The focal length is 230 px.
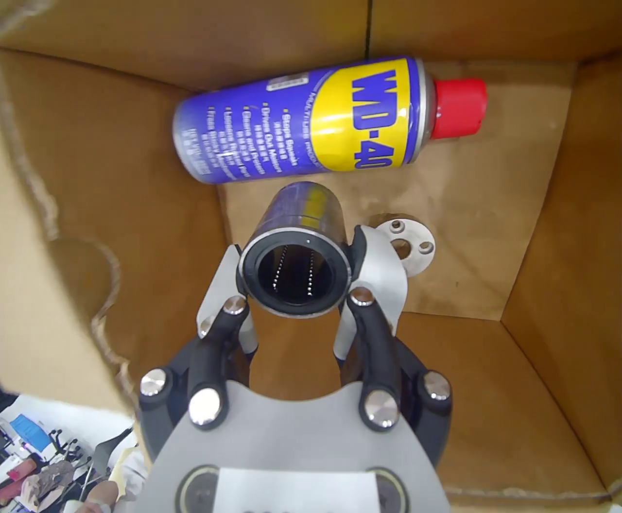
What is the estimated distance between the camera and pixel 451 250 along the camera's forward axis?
8.02 inches

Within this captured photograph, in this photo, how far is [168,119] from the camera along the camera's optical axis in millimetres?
173

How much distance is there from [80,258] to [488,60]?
0.281 meters

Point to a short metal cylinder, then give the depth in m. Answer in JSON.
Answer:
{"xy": [304, 213], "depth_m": 0.105}

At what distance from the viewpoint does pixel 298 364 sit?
0.194m

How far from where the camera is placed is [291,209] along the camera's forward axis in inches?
4.27

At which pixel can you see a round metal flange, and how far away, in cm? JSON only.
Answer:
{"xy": [409, 247], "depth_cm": 19.4}

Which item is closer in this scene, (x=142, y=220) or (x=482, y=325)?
(x=142, y=220)

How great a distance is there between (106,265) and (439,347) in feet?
0.847

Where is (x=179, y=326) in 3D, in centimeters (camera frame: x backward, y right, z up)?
(-19.5, -10.1, -6.4)

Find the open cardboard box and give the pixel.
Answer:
(548,193)

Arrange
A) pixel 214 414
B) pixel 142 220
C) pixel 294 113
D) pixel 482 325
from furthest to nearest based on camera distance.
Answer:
pixel 482 325, pixel 142 220, pixel 294 113, pixel 214 414

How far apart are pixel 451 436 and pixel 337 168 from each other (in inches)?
7.35

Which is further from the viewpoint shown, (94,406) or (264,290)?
(94,406)

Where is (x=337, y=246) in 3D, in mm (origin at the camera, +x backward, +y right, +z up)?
(-96, 15, 1)

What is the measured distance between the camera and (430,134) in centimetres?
13.4

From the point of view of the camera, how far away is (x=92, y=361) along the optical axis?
13.1cm

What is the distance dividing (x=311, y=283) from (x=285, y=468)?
73 mm

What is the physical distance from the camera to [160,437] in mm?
60

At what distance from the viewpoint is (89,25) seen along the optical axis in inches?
3.11
